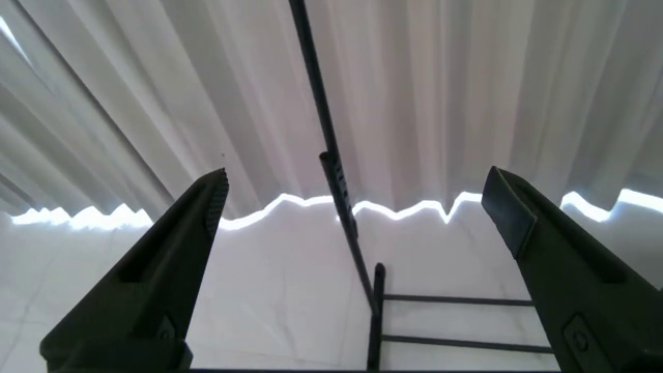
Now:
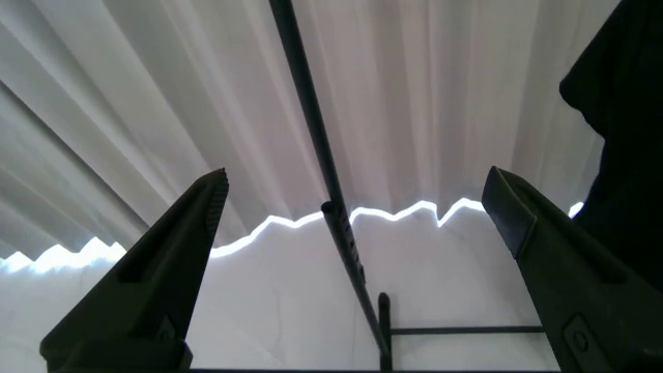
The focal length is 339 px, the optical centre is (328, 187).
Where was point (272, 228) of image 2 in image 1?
[285, 205]
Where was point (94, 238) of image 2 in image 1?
[123, 204]
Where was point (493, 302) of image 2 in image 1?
[482, 278]
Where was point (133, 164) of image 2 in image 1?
[164, 134]
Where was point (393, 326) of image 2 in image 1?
[386, 292]
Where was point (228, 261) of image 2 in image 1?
[241, 233]
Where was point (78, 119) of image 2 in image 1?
[120, 90]
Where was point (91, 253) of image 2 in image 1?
[120, 217]
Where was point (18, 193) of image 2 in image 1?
[63, 156]
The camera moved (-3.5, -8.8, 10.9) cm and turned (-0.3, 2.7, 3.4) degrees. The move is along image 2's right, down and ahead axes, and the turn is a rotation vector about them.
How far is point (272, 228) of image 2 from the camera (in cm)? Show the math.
In image 1: (285, 205)
Lens distortion: small
Corrected for the turn = (285, 205) rotated by (0.3, -2.7, -3.4) degrees = (270, 206)
Parallax in y = 206 − 228 = -22 px
Pixels from centre = 206 − 187 = 19 px
Depth = (focal length × move down − pixels from centre × move ahead) / parallax = (339 × (-8.8) − 19 × 10.9) / (-22) = (-2983.2 − 207.1) / (-22) = -3190.3 / (-22) = 145.0 cm
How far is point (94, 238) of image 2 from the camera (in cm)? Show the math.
In image 1: (123, 204)
Lens distortion: small
Corrected for the turn = (123, 204) rotated by (0.3, -2.7, -3.4) degrees = (102, 216)
Parallax in y = 216 − 238 = -22 px
Pixels from centre = 216 − 187 = 29 px
Depth = (focal length × move down − pixels from centre × move ahead) / parallax = (339 × (-8.8) − 29 × 10.9) / (-22) = (-2983.2 − 316.1) / (-22) = -3299.3 / (-22) = 150.0 cm
